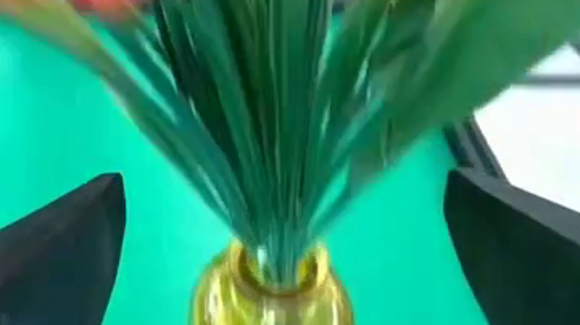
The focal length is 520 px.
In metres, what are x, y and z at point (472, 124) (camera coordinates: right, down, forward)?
(0.134, -0.029, 0.403)

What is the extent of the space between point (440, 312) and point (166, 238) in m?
0.17

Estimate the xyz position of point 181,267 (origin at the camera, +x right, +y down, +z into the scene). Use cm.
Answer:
(-6.6, 6.3, 31.3)

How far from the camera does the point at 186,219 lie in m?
0.34

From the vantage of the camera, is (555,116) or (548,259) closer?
(548,259)

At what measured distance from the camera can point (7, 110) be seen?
387 millimetres

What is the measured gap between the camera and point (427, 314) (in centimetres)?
31.3

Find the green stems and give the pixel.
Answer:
(282,98)

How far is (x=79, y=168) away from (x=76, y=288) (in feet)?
0.98

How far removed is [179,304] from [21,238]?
23.9cm

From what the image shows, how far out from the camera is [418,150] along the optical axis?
40.0 cm

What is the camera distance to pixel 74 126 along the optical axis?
1.260ft

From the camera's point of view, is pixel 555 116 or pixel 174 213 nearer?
pixel 174 213

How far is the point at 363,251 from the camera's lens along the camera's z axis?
1.100 ft

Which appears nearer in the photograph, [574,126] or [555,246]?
[555,246]

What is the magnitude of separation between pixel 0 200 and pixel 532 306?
33.6 cm

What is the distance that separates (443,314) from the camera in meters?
0.31

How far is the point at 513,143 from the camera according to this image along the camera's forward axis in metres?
1.68
